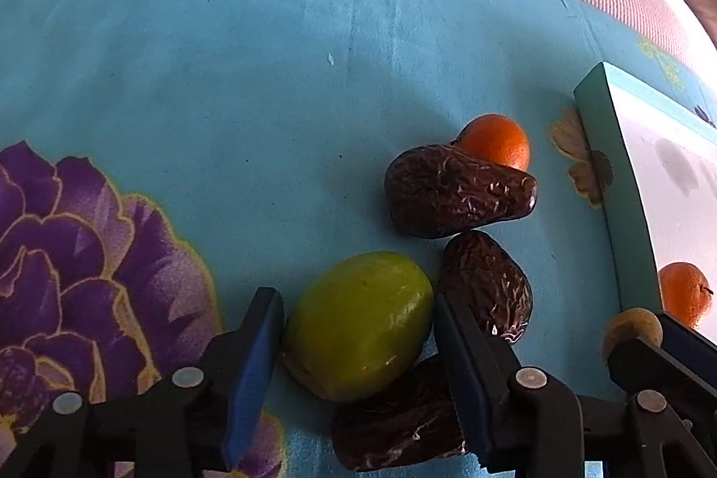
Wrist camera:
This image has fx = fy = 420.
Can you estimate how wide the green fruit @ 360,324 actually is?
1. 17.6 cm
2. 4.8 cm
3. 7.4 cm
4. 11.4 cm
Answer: 2
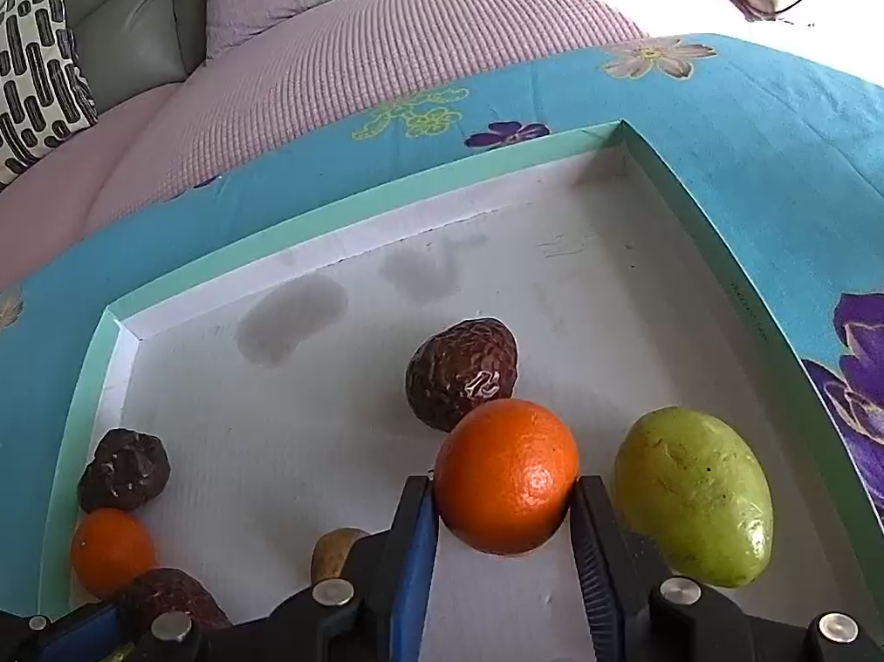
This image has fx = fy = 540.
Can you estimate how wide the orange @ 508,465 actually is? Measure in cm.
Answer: 2.9 cm
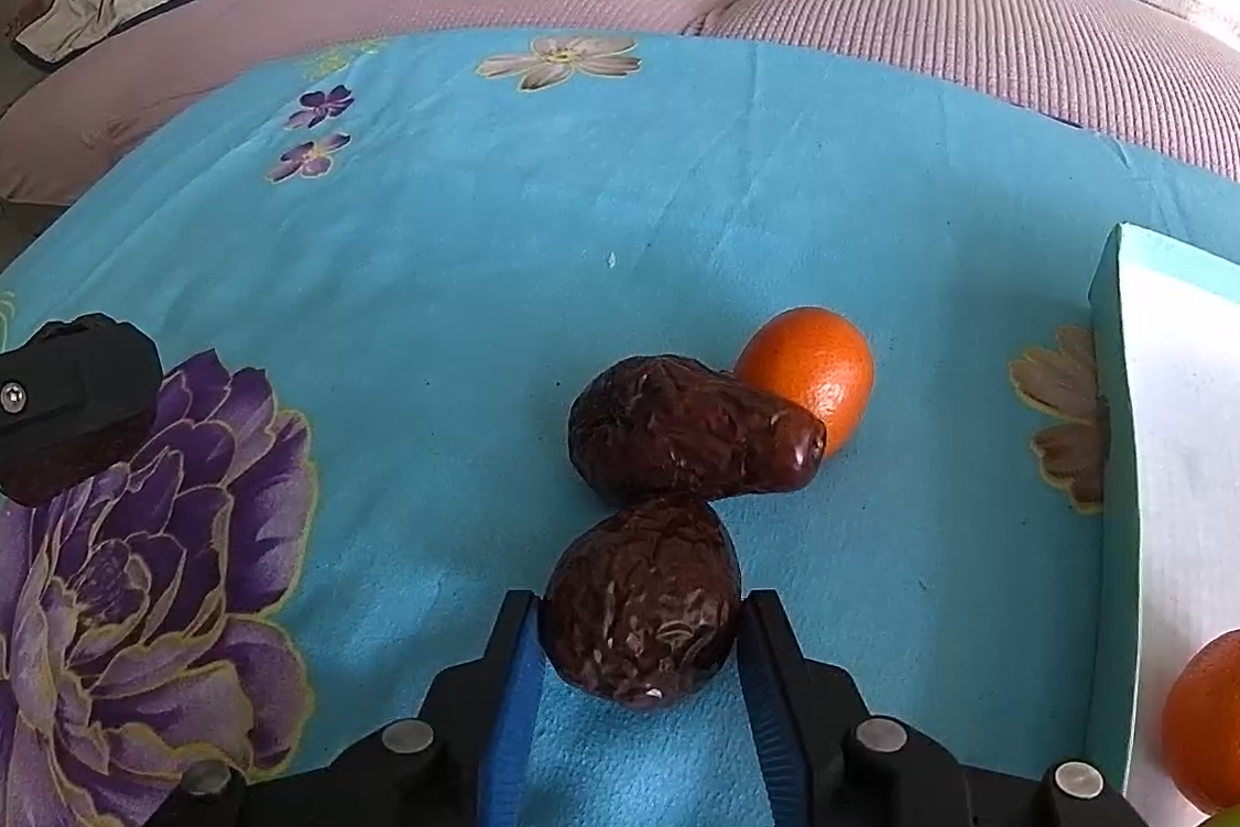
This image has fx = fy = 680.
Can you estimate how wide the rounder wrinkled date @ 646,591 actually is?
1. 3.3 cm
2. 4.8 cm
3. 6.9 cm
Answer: 1
